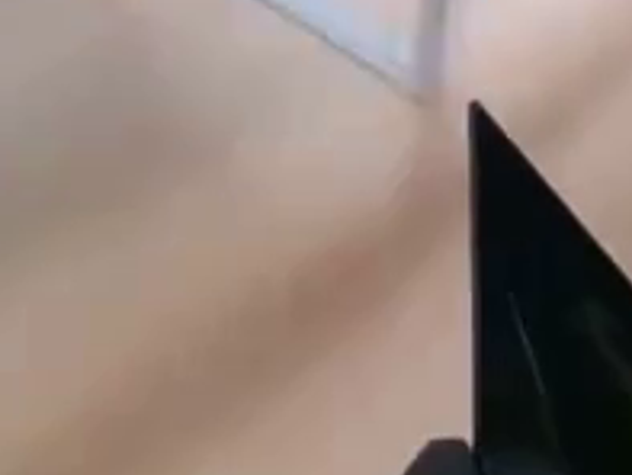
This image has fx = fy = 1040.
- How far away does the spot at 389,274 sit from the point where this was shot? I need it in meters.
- roughly 0.334 m
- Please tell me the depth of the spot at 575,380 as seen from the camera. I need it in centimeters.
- roughly 11.4 cm
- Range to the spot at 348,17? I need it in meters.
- roughly 0.431 m
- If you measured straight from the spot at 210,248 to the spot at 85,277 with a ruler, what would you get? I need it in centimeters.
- roughly 4.0 cm
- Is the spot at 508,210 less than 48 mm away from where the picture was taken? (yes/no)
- no
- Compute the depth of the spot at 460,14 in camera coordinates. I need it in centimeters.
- roughly 43.6 cm
